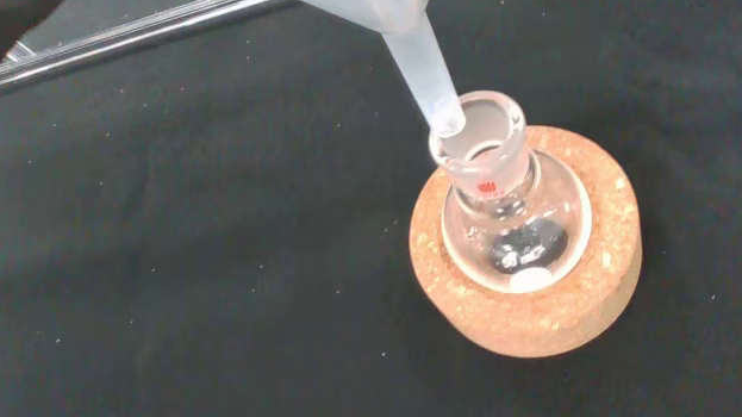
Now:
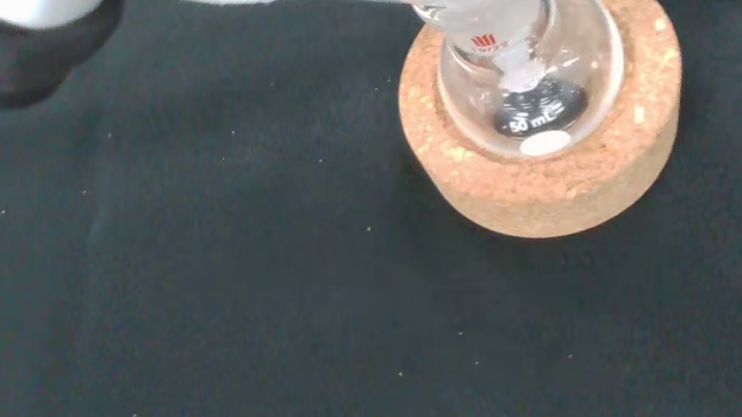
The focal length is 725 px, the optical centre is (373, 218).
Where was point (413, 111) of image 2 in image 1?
[422, 255]
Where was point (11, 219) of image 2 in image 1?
[60, 349]
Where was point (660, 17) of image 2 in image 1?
[620, 177]
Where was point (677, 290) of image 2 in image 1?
[648, 404]
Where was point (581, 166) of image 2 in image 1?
[562, 303]
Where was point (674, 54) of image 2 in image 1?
[633, 208]
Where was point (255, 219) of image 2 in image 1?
[283, 345]
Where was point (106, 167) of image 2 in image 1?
[147, 299]
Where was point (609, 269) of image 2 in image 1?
[591, 387]
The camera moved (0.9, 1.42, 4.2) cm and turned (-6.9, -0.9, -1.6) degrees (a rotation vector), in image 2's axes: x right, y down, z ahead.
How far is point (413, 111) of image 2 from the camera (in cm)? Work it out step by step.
In image 1: (422, 255)
Lens distortion: small
With the camera's turn undone = (422, 255) rotated by (6.9, 0.9, 1.6) degrees = (434, 169)
Disparity in y = 169 - 111 = 58 px
Pixels from centre = 169 - 218 = -49 px
Depth = (focal length * move down - pixels from centre * move ahead) / disparity = (725 * 1.42 - (-49) * 4.2) / 58 = (1029.5 - (-205.8)) / 58 = 1235.3 / 58 = 21.3 cm
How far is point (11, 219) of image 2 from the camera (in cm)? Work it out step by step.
In image 1: (60, 349)
Lens distortion: small
With the camera's turn undone = (60, 349) rotated by (6.9, 0.9, 1.6) degrees = (75, 251)
Disparity in x = 75 - 11 = 64 px
Pixels from centre = 75 - 373 = -298 px
Depth = (focal length * move right - pixels from centre * move ahead) / disparity = (725 * 0.9 - (-298) * 4.2) / 64 = (652.5 - (-1251.6)) / 64 = 1904.1 / 64 = 29.8 cm
